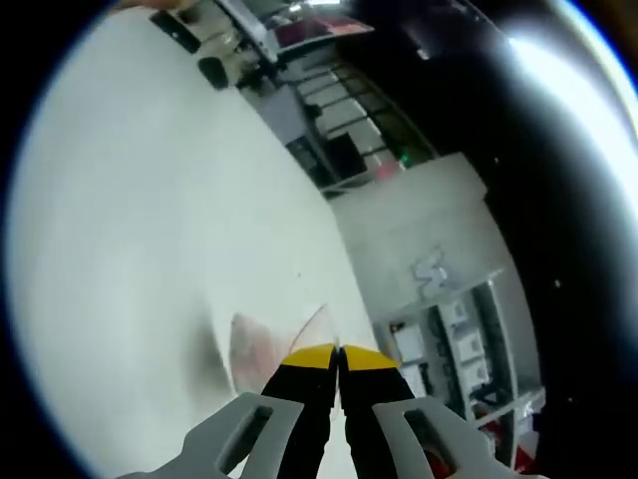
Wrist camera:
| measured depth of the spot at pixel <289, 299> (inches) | 13 |
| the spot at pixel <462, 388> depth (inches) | 56 |
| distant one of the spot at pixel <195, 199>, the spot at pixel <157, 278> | spot at pixel <195, 199> |
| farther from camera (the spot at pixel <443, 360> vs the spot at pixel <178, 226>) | spot at pixel <443, 360> |
